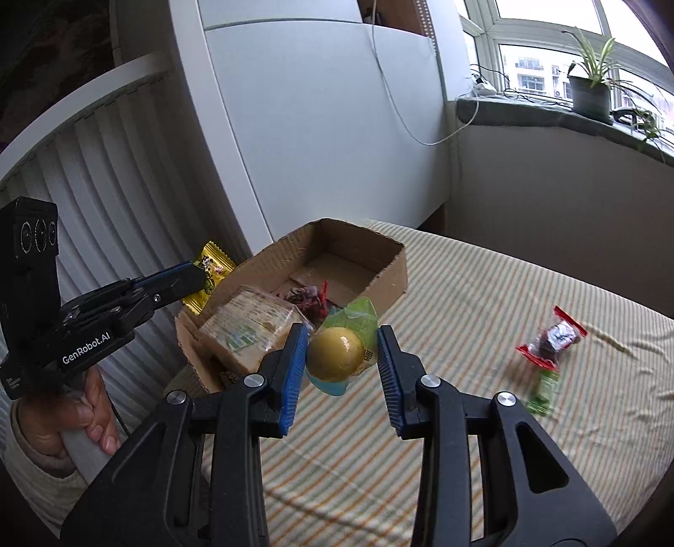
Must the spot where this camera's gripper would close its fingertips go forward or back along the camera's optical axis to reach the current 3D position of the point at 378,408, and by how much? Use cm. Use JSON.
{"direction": "forward", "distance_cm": 7.3}

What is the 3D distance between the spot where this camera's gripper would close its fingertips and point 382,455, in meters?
0.126

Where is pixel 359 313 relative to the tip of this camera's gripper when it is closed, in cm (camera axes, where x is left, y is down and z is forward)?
(-0.9, -1.4, -0.7)

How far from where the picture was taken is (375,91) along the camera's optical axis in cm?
40.5

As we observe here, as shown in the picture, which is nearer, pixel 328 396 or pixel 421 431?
pixel 421 431

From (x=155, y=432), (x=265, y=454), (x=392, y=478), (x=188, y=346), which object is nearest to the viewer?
(x=155, y=432)

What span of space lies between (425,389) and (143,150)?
1.436 ft

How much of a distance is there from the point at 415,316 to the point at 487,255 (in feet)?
0.482

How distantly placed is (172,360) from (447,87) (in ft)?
3.139

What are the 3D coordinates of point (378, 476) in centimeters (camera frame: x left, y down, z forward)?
(-3.2, 16.5, 15.1)

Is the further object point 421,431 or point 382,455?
point 382,455

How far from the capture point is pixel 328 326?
0.373 feet

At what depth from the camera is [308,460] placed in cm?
17.3

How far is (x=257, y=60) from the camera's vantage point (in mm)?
244

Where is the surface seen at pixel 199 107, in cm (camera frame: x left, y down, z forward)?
(15.5, -17.6, 21.8)

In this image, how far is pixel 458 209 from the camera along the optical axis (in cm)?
75.8

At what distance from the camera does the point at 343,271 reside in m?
0.361

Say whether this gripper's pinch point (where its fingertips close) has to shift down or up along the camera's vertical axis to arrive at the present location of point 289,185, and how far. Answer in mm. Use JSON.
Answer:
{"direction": "up", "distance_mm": 150}

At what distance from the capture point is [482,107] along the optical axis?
512 millimetres

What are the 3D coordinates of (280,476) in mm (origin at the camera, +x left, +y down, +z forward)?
(49, 179, 162)

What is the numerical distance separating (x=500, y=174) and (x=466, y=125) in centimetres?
16.5

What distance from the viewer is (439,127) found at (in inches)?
23.51

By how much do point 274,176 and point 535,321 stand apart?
371mm

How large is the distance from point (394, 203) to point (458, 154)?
31.0cm

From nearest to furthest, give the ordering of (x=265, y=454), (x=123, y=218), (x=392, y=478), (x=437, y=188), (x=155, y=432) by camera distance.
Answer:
(x=155, y=432) → (x=392, y=478) → (x=265, y=454) → (x=123, y=218) → (x=437, y=188)

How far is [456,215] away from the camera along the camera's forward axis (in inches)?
30.64

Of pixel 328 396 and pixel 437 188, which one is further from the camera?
pixel 437 188
